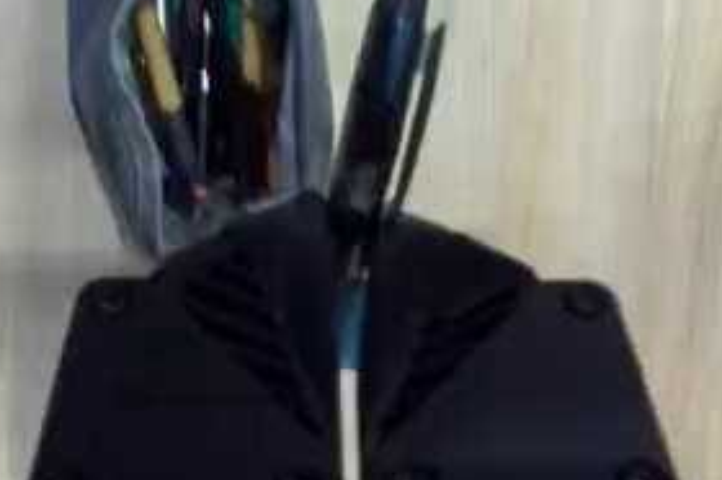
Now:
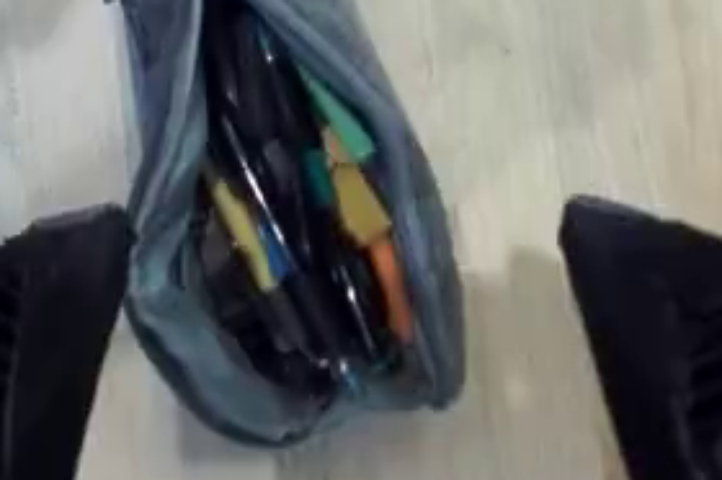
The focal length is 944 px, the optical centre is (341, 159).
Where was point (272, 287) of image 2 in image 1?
[173, 108]
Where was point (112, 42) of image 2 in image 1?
out of view
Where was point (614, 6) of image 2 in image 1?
out of view
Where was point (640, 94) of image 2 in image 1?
[494, 21]
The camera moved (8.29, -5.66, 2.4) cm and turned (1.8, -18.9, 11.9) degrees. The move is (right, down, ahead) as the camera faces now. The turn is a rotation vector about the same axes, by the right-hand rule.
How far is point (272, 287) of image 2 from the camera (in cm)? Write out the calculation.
Match in image 1: (173, 108)
Lens distortion: small
Without the rotation = (173, 108) rotated by (-1.8, 18.9, -11.9) degrees = (481, 141)
Disparity in x = 481 − 272 = 209 px
Pixels from centre = 481 − 341 = 140 px
Depth = (focal length × move right − pixels from centre × move ahead) / disparity = (944 × 8.29 − 140 × 2.4) / 209 = (7825.76 − 336) / 209 = 7489.76 / 209 = 35.8 cm
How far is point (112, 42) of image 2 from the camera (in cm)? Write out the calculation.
Match in image 1: out of view, so can't triangulate
Depth by eye ≈ 40.8 cm
